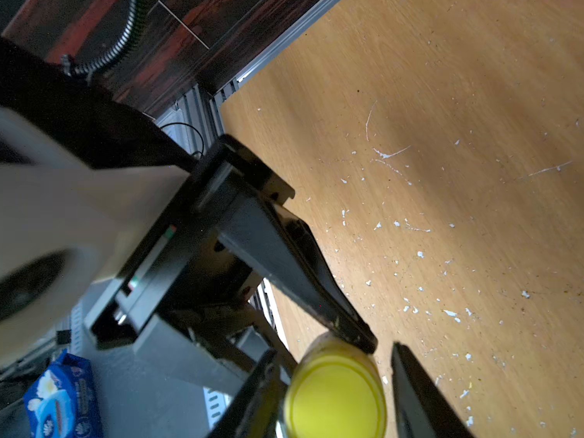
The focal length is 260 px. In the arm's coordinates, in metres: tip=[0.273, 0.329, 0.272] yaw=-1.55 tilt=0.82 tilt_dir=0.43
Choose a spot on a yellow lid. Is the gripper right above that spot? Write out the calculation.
Yellow lid: at (334, 406)
Where the gripper would land: (331, 361)
Gap right in the picture ≈ 0.006 m
Gap up in the picture ≈ -0.009 m
Picture right, in the arm's axes = (cos(yaw), sin(yaw)) = (cos(-1.55), sin(-1.55)) = (0.021, -1.000)
Picture up, in the arm's axes = (-sin(yaw), cos(yaw)) = (1.000, 0.021)
Move = gap right × picture right + gap up × picture up = 0.006 × (0.021, -1.000) + (-0.009) × (1.000, 0.021) = (-0.009, -0.006) m
Goal = tip + move = (0.273, 0.329) + (-0.009, -0.006) = (0.264, 0.323) m
Distance to move = √((-0.009)² + (-0.006)²) = 0.011 m
Lined up (within 0.02 m)? 0.011 < 0.02, so yes
